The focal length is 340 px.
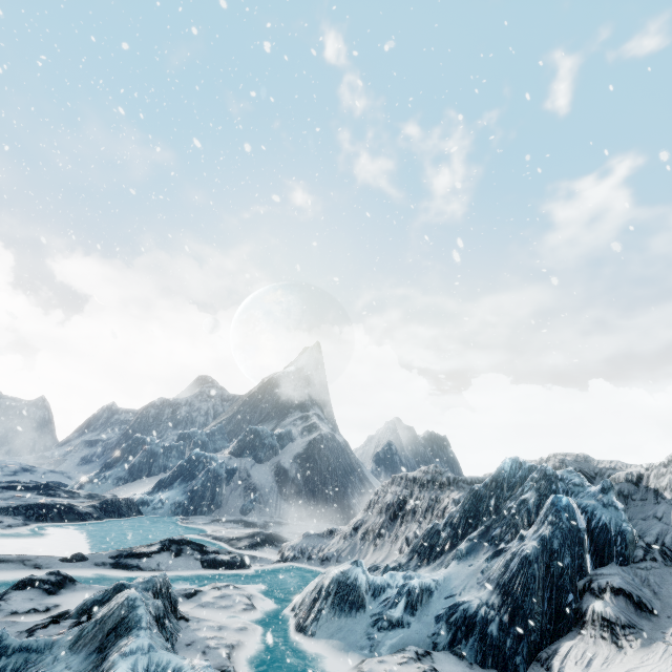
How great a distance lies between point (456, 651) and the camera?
7543 mm

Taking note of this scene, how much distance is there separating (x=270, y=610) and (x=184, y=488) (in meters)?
27.3

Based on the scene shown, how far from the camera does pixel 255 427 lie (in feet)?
146

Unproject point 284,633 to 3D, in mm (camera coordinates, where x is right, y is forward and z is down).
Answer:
(-1361, 8797, 7793)

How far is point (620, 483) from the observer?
12195mm

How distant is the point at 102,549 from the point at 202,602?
1000 cm

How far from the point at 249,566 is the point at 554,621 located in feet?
37.0

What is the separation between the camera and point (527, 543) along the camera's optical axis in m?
9.55

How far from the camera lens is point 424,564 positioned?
11375mm

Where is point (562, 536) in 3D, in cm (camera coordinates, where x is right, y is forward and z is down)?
(625, 927, 552)

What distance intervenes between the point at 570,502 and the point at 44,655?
12833mm

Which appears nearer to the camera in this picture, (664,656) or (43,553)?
(664,656)

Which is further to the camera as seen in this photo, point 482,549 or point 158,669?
point 482,549

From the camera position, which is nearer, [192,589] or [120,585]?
[120,585]

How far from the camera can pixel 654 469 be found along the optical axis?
38.7 ft

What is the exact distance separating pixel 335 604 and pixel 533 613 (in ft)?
15.6

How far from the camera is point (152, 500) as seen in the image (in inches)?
1187

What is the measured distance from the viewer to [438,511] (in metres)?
15.9

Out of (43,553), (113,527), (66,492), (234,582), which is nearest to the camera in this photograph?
(234,582)

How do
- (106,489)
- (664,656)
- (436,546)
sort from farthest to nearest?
(106,489) > (436,546) > (664,656)

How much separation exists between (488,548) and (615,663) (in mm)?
4281

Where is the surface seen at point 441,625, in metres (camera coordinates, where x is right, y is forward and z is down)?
(2.55, 8.12, 7.00)

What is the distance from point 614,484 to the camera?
1229cm
